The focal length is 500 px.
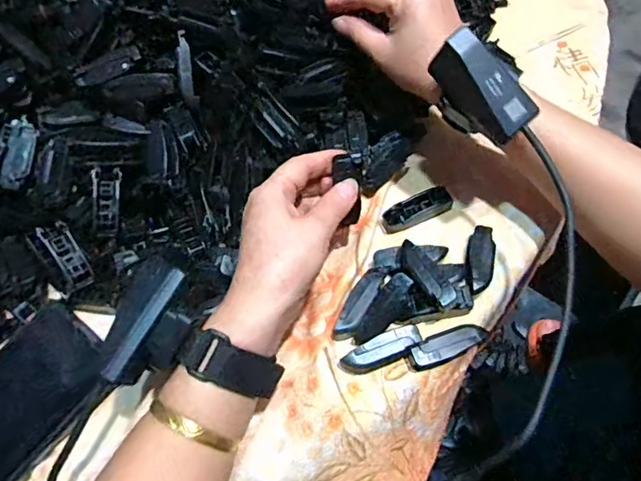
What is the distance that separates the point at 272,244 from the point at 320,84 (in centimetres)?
16.8

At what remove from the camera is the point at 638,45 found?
5.106 ft

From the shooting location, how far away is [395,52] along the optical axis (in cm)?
34.5

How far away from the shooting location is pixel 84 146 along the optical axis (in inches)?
14.42

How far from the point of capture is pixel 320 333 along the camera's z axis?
1.128 ft

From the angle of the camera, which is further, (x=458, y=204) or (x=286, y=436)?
(x=458, y=204)

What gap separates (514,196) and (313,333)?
193 mm

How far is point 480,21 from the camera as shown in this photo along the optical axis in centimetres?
48.3

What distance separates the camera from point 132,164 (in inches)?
14.52

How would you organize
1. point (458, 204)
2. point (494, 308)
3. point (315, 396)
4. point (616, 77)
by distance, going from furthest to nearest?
1. point (616, 77)
2. point (458, 204)
3. point (494, 308)
4. point (315, 396)

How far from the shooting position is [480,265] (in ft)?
1.16

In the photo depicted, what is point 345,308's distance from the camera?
1.136 ft

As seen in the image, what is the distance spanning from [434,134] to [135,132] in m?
0.23

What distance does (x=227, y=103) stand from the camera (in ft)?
1.24

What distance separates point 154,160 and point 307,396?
199mm

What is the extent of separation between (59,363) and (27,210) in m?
0.11

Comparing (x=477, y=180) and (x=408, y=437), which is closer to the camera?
(x=408, y=437)

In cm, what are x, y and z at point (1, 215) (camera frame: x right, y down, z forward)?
(-22.0, -1.7, 36.1)

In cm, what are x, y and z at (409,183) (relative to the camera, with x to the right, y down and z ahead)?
(7.4, -4.7, 41.0)

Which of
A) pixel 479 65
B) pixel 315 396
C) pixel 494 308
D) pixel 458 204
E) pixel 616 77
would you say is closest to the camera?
pixel 479 65

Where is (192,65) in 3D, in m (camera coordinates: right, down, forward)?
(-0.094, -0.129, 0.374)

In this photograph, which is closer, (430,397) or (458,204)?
(430,397)

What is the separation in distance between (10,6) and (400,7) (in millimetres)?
263
